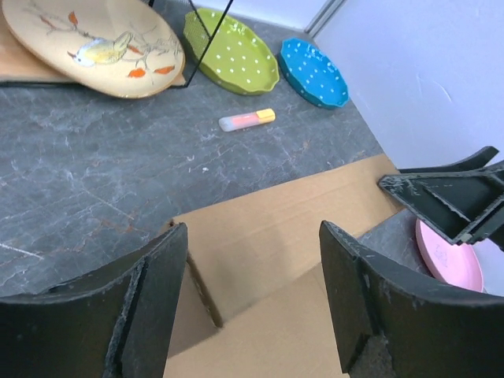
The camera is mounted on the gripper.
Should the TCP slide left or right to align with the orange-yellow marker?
left
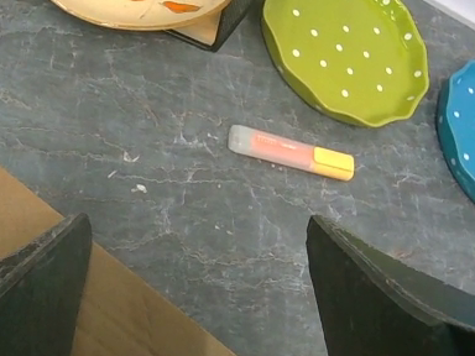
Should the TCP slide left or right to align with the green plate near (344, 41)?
right
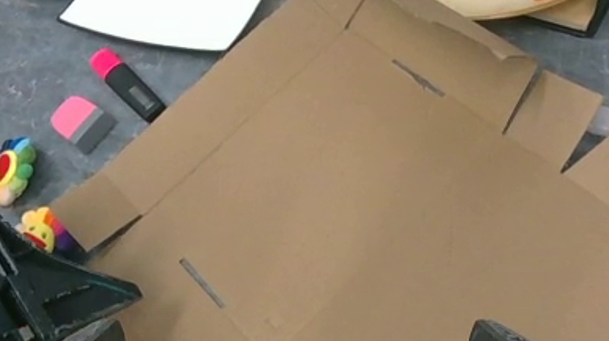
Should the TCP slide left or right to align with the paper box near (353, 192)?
right
